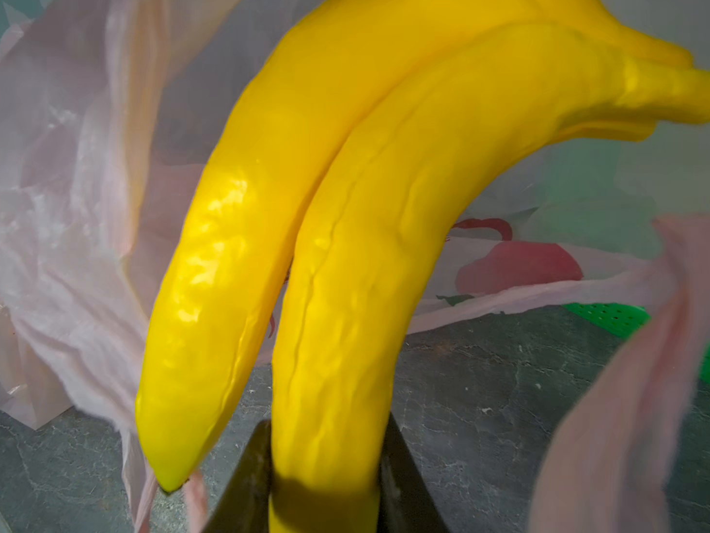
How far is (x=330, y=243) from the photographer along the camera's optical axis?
6.2 centimetres

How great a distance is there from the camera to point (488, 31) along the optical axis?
65 millimetres

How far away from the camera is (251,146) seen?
65 mm

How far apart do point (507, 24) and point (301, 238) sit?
0.182 ft

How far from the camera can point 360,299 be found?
2.48 inches

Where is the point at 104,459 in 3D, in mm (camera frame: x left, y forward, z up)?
(239, 287, -171)

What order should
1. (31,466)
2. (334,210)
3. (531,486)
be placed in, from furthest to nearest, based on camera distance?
(31,466)
(531,486)
(334,210)

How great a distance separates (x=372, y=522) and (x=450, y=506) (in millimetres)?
229

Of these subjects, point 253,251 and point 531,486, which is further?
point 531,486

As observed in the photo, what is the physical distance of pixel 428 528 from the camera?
6.2 cm

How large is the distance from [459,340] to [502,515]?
0.404 ft

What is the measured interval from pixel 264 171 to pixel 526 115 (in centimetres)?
5.2

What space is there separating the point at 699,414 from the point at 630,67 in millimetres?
321

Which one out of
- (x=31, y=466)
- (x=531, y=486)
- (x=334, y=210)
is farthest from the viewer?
(x=31, y=466)

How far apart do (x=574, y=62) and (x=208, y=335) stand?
0.296ft

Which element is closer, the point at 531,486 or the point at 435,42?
the point at 435,42

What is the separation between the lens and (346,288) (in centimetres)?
6.3

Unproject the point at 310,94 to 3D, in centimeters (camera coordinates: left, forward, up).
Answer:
(0.9, 6.4, 3.2)

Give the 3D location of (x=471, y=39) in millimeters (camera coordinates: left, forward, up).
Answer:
(-23, 68, 43)

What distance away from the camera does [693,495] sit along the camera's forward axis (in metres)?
0.258

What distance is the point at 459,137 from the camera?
62 millimetres

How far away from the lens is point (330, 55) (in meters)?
0.064
